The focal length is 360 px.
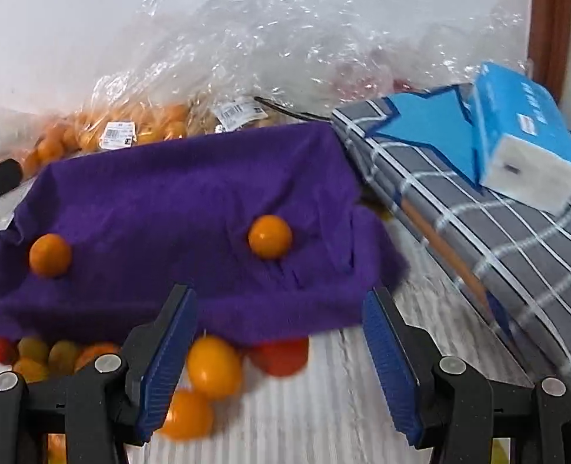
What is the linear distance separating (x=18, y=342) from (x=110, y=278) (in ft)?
0.329

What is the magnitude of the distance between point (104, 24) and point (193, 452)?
0.514 meters

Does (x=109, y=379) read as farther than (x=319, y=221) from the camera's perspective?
No

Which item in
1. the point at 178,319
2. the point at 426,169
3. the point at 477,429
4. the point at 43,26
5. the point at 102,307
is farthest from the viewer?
the point at 43,26

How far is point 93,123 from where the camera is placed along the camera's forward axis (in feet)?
1.403

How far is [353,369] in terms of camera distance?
206 mm

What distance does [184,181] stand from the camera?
0.353 m

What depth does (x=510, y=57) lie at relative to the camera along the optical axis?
1.418ft

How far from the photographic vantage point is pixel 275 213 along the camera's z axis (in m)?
0.303

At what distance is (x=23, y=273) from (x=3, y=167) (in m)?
0.166

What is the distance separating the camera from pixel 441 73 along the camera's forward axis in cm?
41.1

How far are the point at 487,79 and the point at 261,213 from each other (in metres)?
0.257

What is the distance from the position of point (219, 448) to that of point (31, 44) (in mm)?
581

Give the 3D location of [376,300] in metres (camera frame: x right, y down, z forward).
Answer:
(0.028, 0.021, 0.106)

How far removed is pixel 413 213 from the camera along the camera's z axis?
10.14 inches

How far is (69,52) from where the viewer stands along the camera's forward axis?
0.419 meters

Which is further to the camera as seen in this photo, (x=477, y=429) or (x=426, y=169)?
(x=426, y=169)

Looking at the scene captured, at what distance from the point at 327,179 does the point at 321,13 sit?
0.235 m

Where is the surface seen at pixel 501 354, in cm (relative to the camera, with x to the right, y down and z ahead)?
(13.8, 8.1, 19.3)

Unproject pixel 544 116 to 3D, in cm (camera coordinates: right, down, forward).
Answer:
(22.8, -9.5, 24.4)

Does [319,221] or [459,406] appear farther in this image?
[319,221]

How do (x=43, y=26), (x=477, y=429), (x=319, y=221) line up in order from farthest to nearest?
(x=43, y=26) > (x=319, y=221) > (x=477, y=429)

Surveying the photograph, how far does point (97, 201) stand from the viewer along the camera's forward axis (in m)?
0.348
